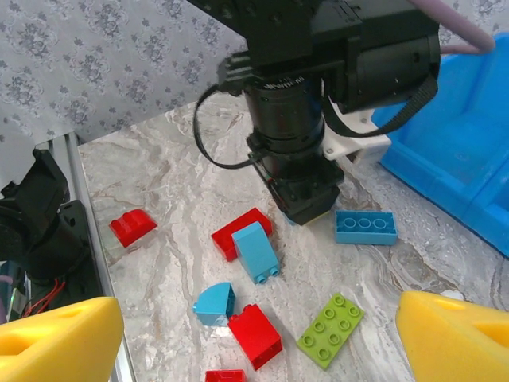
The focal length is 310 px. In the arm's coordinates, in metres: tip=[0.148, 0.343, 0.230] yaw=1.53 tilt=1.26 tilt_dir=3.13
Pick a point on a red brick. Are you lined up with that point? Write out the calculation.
Red brick: pixel (254, 335)
Going straight down, the gripper lands: below the image
Error right in the image ≈ -0.024 m
Error up in the image ≈ 0.064 m
Image right, in the arm's axes = (cos(yaw), sin(yaw)) = (cos(1.53), sin(1.53)) = (0.041, 0.999)
Image up, in the arm's axes = (-sin(yaw), cos(yaw)) = (-0.999, 0.041)
Move = error right · image right + error up · image up = -0.024 · (0.041, 0.999) + 0.064 · (-0.999, 0.041) = (-0.065, -0.021) m
Target = tip + move = (0.148, 0.343) + (-0.065, -0.021) = (0.083, 0.322) m
Distance to move = √((-0.065)² + (-0.021)²) = 0.068 m
Lined up (within 0.02 m)? 0.068 ≥ 0.02, so no
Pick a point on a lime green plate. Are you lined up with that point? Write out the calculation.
Lime green plate: pixel (330, 329)
Going straight down, the gripper lands: below the image
Error right in the image ≈ 0.043 m
Error up in the image ≈ 0.073 m
Image right, in the arm's axes = (cos(yaw), sin(yaw)) = (cos(1.53), sin(1.53)) = (0.041, 0.999)
Image up, in the arm's axes = (-sin(yaw), cos(yaw)) = (-0.999, 0.041)
Move = error right · image right + error up · image up = 0.043 · (0.041, 0.999) + 0.073 · (-0.999, 0.041) = (-0.071, 0.046) m
Target = tip + move = (0.148, 0.343) + (-0.071, 0.046) = (0.077, 0.389) m
Distance to move = √((-0.071)² + 0.046²) = 0.085 m
Lined up (within 0.02 m)? 0.085 ≥ 0.02, so no
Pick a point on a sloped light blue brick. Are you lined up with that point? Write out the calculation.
Sloped light blue brick: pixel (256, 251)
Going straight down, the gripper lands: below the image
Error right in the image ≈ -0.020 m
Error up in the image ≈ 0.146 m
Image right, in the arm's axes = (cos(yaw), sin(yaw)) = (cos(1.53), sin(1.53)) = (0.041, 0.999)
Image up, in the arm's axes = (-sin(yaw), cos(yaw)) = (-0.999, 0.041)
Move = error right · image right + error up · image up = -0.020 · (0.041, 0.999) + 0.146 · (-0.999, 0.041) = (-0.147, -0.014) m
Target = tip + move = (0.148, 0.343) + (-0.147, -0.014) = (0.001, 0.329) m
Distance to move = √((-0.147)² + (-0.014)²) = 0.148 m
Lined up (within 0.02 m)? 0.148 ≥ 0.02, so no
